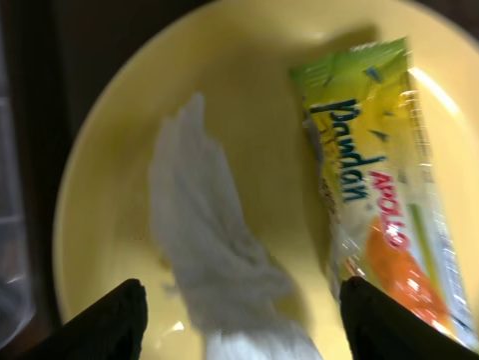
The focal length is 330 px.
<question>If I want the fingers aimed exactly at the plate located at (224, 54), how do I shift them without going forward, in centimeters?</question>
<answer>0.6 cm to the left / 6.1 cm up</answer>
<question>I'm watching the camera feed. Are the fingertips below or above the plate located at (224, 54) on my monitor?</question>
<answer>below</answer>
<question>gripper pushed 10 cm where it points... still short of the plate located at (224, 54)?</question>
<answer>no</answer>
